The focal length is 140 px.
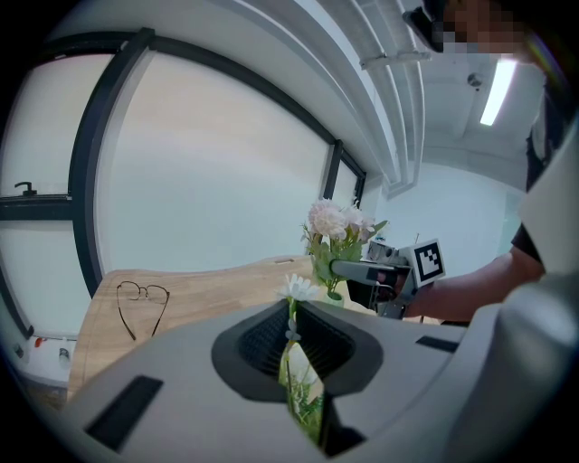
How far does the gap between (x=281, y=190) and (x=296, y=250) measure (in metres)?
0.623

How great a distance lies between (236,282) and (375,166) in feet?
6.586

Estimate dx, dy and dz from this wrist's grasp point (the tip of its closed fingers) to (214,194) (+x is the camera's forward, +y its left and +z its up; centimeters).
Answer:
(60.0, 43.6, 26.6)

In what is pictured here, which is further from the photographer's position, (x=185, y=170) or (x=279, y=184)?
(x=279, y=184)

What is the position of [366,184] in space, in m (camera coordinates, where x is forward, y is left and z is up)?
(1.866, -1.174, 0.719)

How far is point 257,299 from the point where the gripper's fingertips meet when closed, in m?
0.314

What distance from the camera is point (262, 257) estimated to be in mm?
1094

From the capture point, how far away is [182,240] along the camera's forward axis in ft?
2.132

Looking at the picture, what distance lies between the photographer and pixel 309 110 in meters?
0.861

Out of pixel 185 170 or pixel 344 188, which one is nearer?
pixel 185 170

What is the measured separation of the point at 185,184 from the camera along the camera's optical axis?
1.925 ft

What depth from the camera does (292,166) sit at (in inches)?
40.49

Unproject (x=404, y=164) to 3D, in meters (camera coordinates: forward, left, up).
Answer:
(1.508, -1.660, 0.982)

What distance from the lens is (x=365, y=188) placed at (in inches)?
73.86

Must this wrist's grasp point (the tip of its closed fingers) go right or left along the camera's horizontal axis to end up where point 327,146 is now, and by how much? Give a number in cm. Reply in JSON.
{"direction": "right", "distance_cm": 38.1}

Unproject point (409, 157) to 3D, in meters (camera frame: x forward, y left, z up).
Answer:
(2.056, -2.440, 1.520)

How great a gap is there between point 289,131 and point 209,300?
114.1 centimetres

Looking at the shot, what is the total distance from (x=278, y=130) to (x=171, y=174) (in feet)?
2.424

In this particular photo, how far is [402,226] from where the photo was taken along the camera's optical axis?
7.197 ft

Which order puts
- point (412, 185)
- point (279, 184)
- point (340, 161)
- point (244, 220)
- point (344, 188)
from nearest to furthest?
point (244, 220), point (279, 184), point (340, 161), point (344, 188), point (412, 185)

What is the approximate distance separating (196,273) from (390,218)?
9.983 ft

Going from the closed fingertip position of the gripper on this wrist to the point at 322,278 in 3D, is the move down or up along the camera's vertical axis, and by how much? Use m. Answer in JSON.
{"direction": "down", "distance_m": 0.031}

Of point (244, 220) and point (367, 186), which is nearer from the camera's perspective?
point (244, 220)

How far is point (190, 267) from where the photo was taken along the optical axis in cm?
71.6

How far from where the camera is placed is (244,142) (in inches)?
28.40

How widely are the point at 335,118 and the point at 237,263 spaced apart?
1.369 m

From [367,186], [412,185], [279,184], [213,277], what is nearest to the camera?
[213,277]
